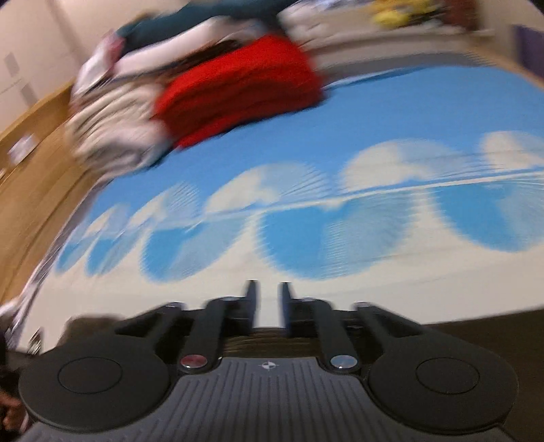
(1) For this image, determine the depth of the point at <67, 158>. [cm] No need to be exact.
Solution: 96
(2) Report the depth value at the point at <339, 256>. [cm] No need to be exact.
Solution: 34
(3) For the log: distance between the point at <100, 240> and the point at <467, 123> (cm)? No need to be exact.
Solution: 106
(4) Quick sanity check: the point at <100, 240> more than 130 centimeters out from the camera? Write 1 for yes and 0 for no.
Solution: 0
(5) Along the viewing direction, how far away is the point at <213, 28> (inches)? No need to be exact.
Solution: 25
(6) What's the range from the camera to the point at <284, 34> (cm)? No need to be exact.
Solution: 72
